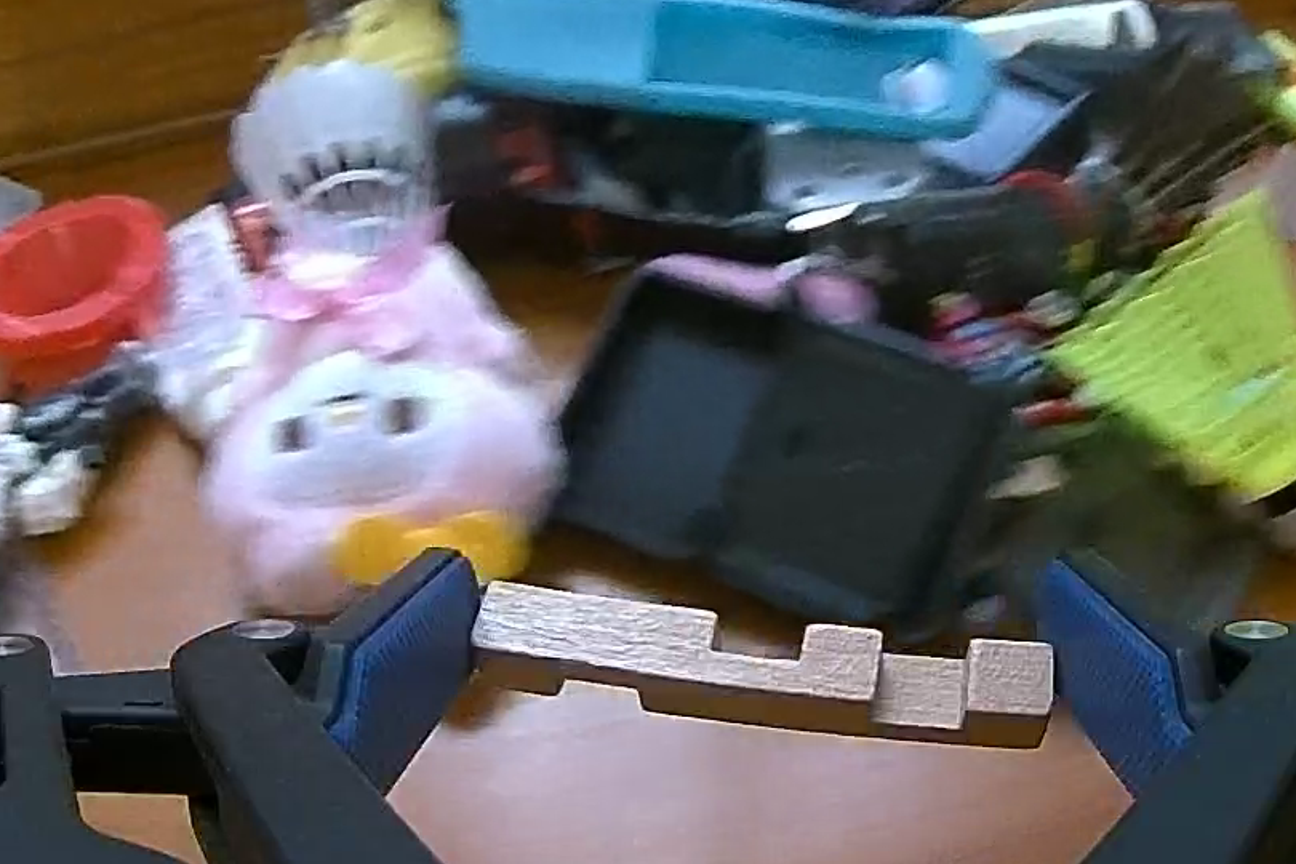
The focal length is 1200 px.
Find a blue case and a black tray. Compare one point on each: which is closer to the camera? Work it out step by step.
Blue case: at (725, 61), depth ≈ 32.3 cm
Black tray: at (786, 469), depth ≈ 25.4 cm
Comparison: 25.4 < 32.3
Closer to the camera: black tray
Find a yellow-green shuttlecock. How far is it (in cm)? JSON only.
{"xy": [1212, 373], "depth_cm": 26.0}
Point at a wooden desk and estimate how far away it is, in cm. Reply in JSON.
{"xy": [674, 788], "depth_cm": 21.5}
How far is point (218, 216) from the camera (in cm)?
34.3
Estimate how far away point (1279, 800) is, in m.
0.07
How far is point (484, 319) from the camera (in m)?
0.27
